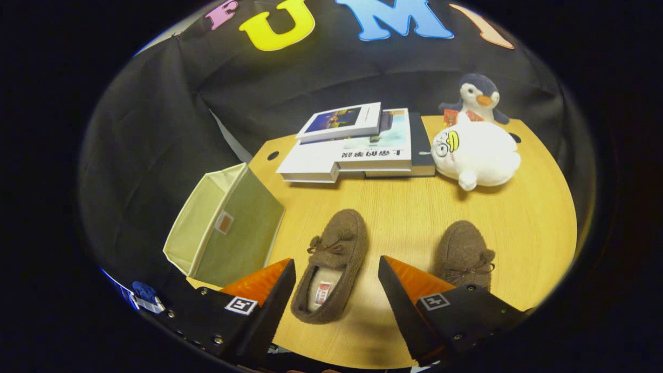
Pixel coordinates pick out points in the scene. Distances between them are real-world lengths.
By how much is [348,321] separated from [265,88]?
96.0cm

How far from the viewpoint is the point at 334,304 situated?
19.2cm

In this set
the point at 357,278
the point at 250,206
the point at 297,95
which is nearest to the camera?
the point at 357,278

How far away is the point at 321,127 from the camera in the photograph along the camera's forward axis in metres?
0.486

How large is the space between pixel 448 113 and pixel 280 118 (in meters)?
0.726

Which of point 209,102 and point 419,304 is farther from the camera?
point 209,102

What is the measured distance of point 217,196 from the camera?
0.444 m

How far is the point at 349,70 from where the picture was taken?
1.708 ft

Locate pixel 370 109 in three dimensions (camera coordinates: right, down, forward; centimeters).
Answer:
(11.2, -26.0, 46.7)

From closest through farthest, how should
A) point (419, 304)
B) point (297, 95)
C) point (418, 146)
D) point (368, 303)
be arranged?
1. point (419, 304)
2. point (368, 303)
3. point (418, 146)
4. point (297, 95)

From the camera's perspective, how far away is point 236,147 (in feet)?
3.597

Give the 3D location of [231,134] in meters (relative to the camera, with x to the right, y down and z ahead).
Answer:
(-0.661, -0.395, 0.995)

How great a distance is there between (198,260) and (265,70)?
82.0cm

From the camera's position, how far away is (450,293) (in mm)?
61

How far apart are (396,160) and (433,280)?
284 mm

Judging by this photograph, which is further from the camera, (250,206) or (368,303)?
(250,206)

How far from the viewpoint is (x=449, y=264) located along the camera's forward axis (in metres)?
0.182

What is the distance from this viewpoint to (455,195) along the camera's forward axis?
30.3cm

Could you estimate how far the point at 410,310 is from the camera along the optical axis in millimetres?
64

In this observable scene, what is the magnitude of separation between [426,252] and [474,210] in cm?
14.1

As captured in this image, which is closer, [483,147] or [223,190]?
[483,147]

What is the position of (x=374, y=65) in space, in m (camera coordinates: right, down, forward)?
(0.146, -0.496, 0.473)

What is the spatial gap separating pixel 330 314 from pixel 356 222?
0.577ft
